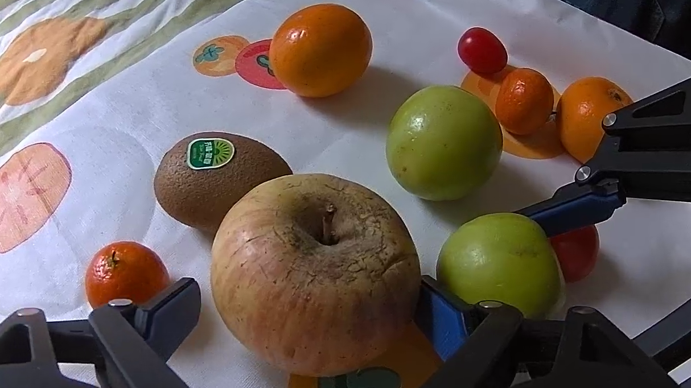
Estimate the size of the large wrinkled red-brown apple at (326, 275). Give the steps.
True size ≈ 6.6 cm
Edge pixels: (211, 275), (419, 275)
Apparent size = 419 − 211 = 208 px
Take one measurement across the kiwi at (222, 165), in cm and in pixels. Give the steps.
True size ≈ 5.2 cm
Edge pixels: (164, 210), (256, 141)
Apparent size = √((256 − 164)² + (210 − 141)²) = 115 px
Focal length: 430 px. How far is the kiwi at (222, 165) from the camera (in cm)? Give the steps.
Depth = focal length × true size ÷ apparent size = 430 × 5.2 ÷ 115 = 19.4 cm
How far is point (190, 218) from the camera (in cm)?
18.2
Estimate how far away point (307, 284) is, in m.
0.118
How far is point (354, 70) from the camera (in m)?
0.241
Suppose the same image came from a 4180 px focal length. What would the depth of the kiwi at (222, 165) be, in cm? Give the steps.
Depth = focal length × true size ÷ apparent size = 4180 × 5.2 ÷ 115 = 189.0 cm
